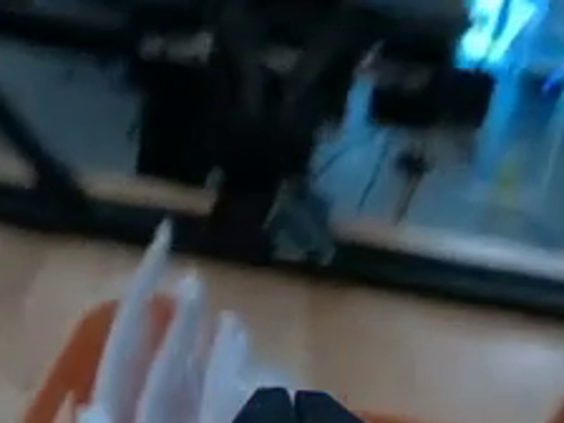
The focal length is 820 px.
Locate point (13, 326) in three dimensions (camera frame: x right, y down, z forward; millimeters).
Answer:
(-189, 80, 554)

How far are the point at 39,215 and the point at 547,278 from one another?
0.486m

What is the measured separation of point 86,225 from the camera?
2.347 ft

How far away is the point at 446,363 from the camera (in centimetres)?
62.8

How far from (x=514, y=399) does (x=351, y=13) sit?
11.71 inches

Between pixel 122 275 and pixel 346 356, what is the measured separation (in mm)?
195

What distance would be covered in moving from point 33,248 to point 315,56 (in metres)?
0.328

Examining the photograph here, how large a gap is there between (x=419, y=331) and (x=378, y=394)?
0.119m

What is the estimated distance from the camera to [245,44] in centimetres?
47.4

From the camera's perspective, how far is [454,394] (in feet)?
1.920

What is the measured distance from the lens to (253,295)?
0.672m

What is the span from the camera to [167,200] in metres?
0.823

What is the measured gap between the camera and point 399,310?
700 millimetres

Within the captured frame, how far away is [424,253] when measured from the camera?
32.23 inches

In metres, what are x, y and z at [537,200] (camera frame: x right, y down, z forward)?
(1.270, -0.046, 4.240)

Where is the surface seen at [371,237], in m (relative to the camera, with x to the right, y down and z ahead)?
(0.088, 0.028, 0.836)

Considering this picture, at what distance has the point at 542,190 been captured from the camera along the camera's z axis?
175.81 inches

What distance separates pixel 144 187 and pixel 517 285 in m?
0.380
